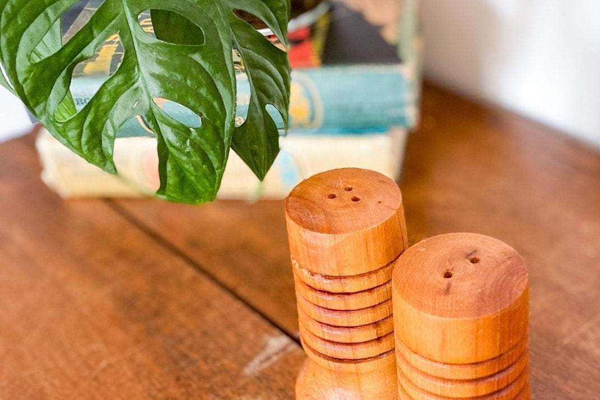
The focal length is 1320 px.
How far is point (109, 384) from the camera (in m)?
0.54
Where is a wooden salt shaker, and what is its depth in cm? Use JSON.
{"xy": [465, 389], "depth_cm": 42.3}
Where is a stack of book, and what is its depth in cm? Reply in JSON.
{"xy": [322, 100], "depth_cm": 62.3}
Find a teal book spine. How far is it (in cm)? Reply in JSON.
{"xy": [316, 98], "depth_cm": 62.3}
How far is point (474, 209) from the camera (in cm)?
62.9
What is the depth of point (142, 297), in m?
0.59
